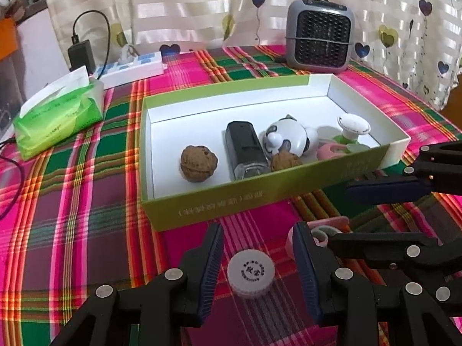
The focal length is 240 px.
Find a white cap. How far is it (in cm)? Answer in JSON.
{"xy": [251, 275], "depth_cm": 12.0}
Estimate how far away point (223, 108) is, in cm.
27.0
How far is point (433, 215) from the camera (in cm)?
17.3
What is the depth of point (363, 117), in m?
0.258
